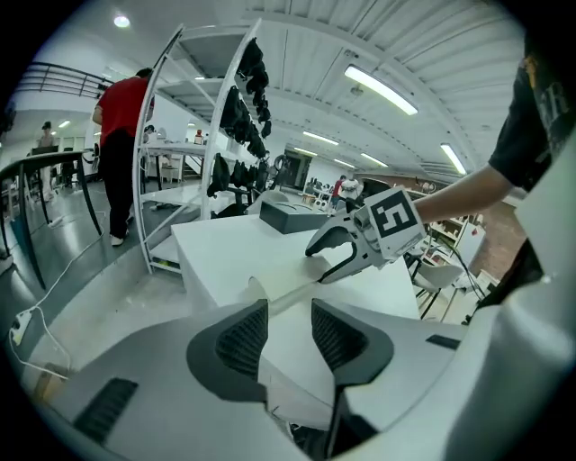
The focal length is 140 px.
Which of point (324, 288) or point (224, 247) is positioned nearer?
point (324, 288)

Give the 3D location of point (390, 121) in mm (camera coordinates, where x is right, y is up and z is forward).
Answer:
(2250, 2556, 2176)

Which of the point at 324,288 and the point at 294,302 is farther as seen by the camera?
the point at 324,288

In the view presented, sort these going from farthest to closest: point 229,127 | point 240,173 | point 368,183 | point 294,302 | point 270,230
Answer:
1. point 240,173
2. point 368,183
3. point 229,127
4. point 270,230
5. point 294,302

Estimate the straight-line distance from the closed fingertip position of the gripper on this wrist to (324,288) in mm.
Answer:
158

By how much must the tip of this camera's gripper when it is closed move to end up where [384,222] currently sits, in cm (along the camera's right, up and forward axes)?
(11.4, 6.6, 4.9)

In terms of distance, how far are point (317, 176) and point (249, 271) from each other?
5370 millimetres

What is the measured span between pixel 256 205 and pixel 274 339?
3.632ft

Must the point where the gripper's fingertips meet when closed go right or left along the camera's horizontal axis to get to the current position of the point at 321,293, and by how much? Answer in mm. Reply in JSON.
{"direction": "right", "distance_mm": 47}

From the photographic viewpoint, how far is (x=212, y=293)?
17.3cm

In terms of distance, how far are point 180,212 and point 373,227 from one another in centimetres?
102.1

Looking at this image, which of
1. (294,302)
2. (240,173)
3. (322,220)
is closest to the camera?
(294,302)

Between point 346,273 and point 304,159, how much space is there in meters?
5.25

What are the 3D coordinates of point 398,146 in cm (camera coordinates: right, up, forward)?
(309.8, 251.6, 296.2)

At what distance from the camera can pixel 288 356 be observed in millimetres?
123

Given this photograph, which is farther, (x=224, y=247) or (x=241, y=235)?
(x=241, y=235)

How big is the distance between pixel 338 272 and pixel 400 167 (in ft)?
20.24

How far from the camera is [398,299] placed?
0.25 meters

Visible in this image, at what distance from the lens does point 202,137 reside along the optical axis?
2.149 feet

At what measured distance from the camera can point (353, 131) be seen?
128.91 inches

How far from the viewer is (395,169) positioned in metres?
4.28

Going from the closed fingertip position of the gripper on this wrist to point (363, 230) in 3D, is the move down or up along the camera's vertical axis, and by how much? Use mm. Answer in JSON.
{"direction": "up", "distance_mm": 56}

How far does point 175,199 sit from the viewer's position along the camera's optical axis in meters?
0.77

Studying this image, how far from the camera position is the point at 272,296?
0.599ft

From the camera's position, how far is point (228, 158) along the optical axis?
0.89 meters

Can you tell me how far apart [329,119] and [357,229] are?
4265 mm

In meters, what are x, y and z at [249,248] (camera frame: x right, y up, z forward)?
(-0.099, -0.039, 0.313)
